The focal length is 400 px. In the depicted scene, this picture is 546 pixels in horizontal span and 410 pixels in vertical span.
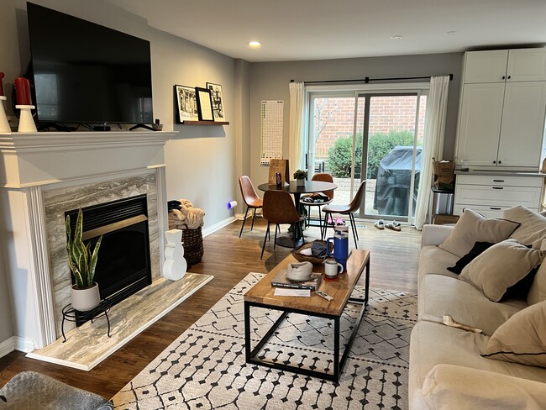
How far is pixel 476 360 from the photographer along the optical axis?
1.70 metres

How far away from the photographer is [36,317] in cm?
257

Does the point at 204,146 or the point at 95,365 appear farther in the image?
the point at 204,146

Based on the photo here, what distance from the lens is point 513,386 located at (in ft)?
4.13

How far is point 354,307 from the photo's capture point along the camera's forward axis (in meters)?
3.20

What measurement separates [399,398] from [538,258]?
1.10 meters

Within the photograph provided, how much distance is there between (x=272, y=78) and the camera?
631cm

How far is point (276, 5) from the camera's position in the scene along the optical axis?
11.1 ft

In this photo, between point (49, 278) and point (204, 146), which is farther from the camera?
point (204, 146)

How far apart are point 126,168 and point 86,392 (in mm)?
1785

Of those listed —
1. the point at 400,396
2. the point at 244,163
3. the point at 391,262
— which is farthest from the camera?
the point at 244,163

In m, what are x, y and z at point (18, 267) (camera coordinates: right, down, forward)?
(-1.61, 0.39, 2.55)

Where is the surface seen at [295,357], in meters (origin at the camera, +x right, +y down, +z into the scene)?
(0.14, 0.95, 2.53)

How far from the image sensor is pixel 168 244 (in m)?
3.75

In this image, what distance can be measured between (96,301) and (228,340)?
36.9 inches

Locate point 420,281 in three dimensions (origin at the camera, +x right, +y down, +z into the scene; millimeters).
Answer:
(1041, 537, 2854)

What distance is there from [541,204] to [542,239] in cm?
304

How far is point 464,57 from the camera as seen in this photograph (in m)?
5.15

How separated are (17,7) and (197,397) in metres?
2.63

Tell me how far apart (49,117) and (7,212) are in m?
0.67

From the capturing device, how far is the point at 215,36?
457 centimetres

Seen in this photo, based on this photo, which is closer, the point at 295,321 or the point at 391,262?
the point at 295,321

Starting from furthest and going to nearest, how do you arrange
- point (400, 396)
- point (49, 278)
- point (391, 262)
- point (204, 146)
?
point (204, 146) → point (391, 262) → point (49, 278) → point (400, 396)
